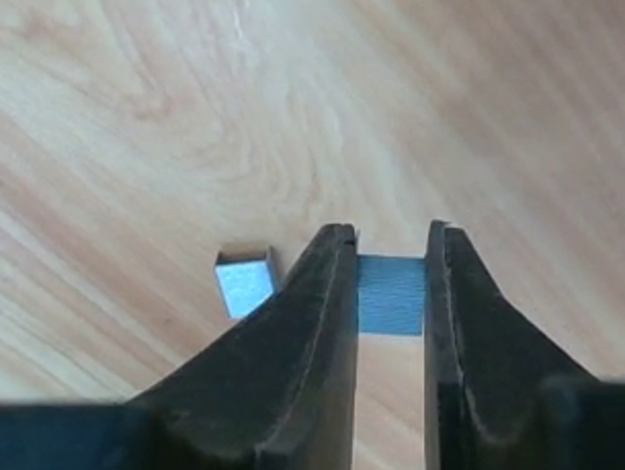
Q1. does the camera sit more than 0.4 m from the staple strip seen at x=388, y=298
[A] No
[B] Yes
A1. A

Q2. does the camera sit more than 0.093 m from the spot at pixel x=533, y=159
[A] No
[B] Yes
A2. B

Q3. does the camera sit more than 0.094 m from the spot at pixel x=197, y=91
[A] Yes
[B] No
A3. A

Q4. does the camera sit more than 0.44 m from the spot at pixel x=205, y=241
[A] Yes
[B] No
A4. B

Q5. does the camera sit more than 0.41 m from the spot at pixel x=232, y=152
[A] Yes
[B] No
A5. B

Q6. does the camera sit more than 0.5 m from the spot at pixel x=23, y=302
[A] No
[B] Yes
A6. A

